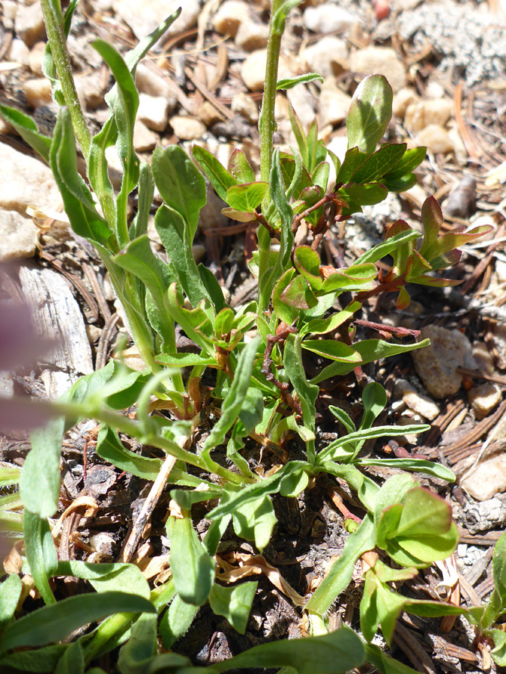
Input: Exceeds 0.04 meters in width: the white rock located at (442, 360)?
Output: No.
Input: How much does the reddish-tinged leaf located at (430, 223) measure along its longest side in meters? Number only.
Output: 0.017
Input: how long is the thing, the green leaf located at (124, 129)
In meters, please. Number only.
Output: 0.052
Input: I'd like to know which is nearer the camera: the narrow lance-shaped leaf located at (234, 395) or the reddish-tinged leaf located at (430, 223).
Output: narrow lance-shaped leaf
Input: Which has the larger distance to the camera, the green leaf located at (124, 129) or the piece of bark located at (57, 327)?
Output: piece of bark
